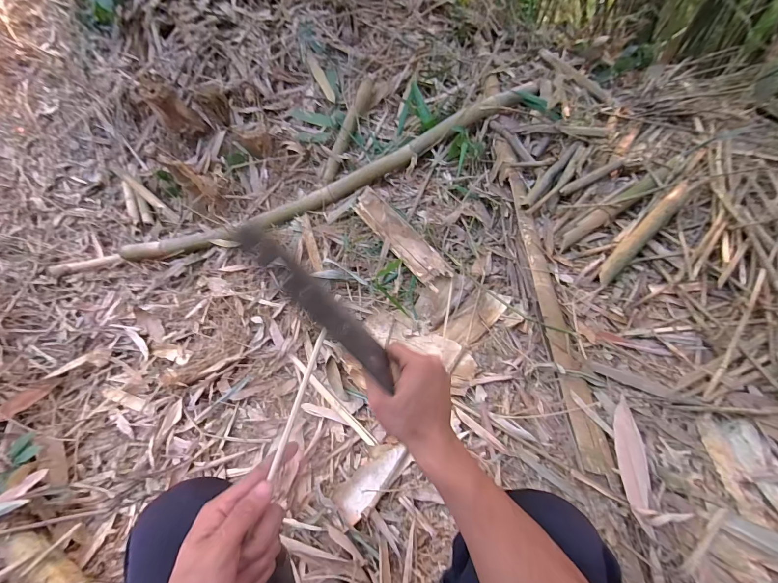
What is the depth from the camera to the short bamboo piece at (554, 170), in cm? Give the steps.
Edges: (575, 141), (527, 207)
True size across the line of sight ≈ 27.6 cm
Apparent size = √((575 - 527)² + (207 - 141)²) = 82 px
Focal length ≈ 350 px
Depth = focal length · true size / apparent size = 350 · 27.6 / 82 = 117.8 cm
